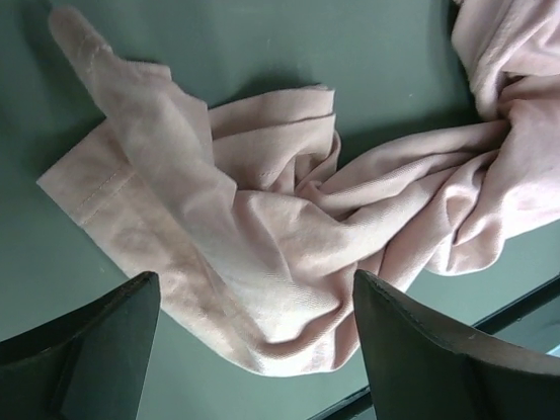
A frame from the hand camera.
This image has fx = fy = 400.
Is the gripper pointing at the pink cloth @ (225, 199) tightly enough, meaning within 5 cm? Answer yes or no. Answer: yes
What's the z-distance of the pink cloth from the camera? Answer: 14.5 cm
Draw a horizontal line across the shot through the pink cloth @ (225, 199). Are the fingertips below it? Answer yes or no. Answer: yes
